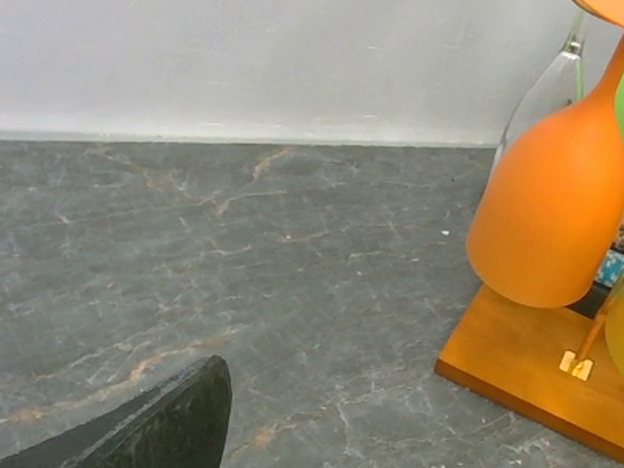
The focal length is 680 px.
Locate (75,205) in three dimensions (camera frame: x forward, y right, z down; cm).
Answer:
(67.9, -21.3, -2.4)

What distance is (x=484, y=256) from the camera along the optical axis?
376mm

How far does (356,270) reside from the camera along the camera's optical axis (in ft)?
2.082

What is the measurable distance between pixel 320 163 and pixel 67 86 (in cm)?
26.2

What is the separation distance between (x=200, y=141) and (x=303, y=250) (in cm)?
19.8

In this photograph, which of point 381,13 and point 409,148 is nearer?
point 381,13

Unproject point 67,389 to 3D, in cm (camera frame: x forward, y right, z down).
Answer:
(52.7, -17.5, 11.5)

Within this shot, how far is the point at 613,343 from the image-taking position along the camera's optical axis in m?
0.344

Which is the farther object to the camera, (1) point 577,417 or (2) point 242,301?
(2) point 242,301

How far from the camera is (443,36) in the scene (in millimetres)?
742

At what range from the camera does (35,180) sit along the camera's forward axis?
70.3 cm

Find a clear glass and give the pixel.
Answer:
(543, 86)

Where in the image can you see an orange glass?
(551,203)

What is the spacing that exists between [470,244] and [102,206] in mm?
405

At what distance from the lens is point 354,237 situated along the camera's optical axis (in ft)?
2.188

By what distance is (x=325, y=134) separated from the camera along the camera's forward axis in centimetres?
79.4

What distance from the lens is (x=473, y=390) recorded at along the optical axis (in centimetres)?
53.4

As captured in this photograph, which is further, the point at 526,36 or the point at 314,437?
the point at 526,36

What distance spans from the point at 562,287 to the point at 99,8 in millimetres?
536
